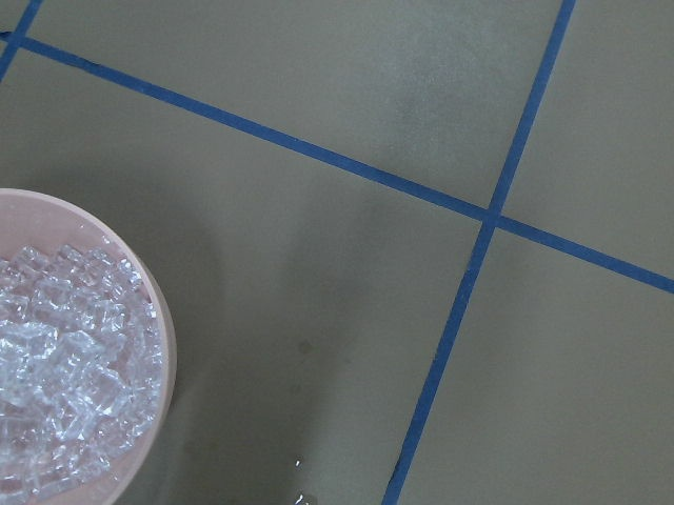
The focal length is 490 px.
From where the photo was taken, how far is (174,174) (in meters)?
0.372

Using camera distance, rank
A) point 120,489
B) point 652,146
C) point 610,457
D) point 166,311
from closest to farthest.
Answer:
point 120,489 < point 166,311 < point 610,457 < point 652,146

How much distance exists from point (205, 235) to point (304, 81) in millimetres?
143

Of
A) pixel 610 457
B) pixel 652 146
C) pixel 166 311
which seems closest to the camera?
pixel 166 311

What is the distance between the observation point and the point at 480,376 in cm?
35.2

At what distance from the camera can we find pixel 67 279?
0.328m

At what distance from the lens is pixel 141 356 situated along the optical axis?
1.034 ft

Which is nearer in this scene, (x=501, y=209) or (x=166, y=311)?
(x=166, y=311)

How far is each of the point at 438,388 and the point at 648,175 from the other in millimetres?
230

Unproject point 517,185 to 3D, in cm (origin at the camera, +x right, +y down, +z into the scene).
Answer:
(13.7, -5.0, 37.2)

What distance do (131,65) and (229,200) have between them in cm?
13.6

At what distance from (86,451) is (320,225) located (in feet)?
0.707

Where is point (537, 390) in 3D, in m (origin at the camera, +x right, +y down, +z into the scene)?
(0.144, 0.101, 0.351)

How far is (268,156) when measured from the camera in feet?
1.228

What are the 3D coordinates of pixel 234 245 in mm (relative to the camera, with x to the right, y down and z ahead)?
(-78, -4, 365)

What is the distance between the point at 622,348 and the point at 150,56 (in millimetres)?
423

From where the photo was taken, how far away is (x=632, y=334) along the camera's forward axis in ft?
1.170

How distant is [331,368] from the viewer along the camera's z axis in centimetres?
35.2

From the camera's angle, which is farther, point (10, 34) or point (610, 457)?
point (10, 34)

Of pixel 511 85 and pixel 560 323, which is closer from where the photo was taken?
pixel 560 323

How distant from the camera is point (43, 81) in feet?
1.255

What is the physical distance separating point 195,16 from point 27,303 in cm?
25.1

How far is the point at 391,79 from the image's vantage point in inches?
15.09
